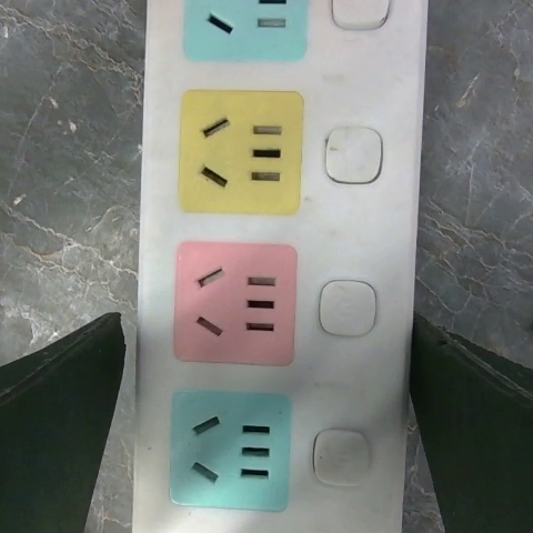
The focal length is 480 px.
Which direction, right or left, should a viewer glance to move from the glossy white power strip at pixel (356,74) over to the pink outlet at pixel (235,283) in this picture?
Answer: left
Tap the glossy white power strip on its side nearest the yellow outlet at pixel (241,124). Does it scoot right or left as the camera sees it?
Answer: right
